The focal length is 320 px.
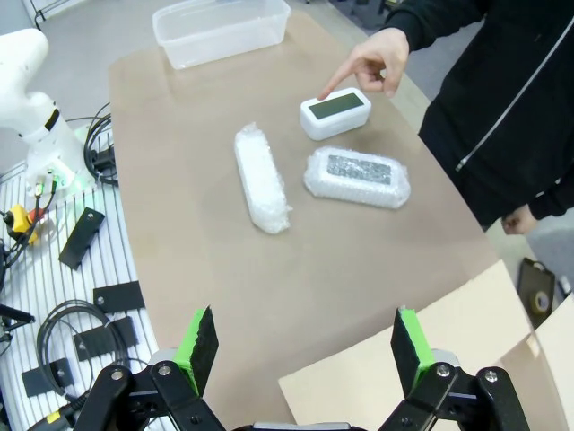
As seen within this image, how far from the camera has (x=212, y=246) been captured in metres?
0.521

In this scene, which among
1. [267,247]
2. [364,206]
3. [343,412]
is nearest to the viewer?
[343,412]

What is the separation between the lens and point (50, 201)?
0.655m

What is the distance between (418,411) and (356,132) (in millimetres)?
611

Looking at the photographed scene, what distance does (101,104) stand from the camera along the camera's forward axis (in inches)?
74.46

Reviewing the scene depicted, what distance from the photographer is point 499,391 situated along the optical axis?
78mm

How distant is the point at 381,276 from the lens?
50.3cm

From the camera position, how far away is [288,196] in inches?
22.15

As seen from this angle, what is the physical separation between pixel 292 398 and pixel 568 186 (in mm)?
708

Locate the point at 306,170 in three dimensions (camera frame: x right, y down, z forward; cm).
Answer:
(3.4, -9.7, 58.6)

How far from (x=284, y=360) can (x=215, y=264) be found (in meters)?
0.184

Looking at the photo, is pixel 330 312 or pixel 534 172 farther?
pixel 534 172

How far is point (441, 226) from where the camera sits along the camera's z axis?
543 mm

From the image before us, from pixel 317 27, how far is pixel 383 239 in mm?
642

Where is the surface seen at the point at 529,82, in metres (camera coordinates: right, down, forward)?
(0.434, -0.253, 0.428)

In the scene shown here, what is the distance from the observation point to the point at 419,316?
1.161ft

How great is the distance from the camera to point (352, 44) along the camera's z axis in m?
2.139

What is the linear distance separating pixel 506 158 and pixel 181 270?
0.663m

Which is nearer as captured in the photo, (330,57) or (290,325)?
(290,325)

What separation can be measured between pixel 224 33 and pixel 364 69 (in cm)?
37.5

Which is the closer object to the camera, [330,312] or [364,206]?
[330,312]

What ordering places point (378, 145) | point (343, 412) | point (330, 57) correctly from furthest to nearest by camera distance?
point (330, 57)
point (378, 145)
point (343, 412)

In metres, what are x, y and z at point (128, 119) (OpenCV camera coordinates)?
(-0.354, -0.231, 0.644)
